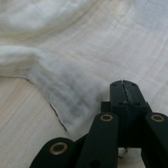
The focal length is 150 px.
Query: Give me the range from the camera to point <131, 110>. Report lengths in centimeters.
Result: around 7.3 cm
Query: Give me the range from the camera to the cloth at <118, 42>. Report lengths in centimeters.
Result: around 13.2 cm
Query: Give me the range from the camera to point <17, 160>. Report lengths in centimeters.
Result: around 10.8 cm
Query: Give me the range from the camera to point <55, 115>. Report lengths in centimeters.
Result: around 11.1 cm
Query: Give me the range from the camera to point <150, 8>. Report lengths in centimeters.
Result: around 14.2 cm
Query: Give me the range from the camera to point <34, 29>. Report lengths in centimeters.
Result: around 14.4 cm
